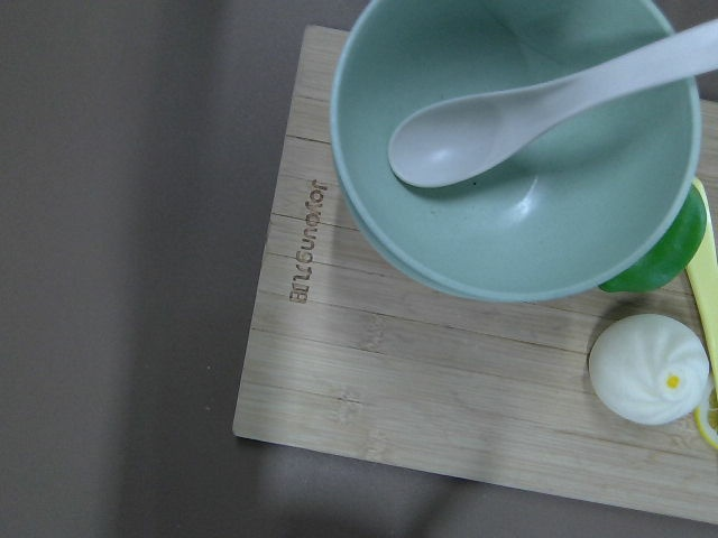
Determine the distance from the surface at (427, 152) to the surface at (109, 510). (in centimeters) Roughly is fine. 29
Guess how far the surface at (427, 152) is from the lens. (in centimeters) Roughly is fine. 23
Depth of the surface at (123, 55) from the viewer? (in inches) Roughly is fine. 12
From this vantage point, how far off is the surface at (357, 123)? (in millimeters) 206
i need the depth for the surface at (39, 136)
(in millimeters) 310
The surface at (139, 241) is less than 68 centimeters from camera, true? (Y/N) Y
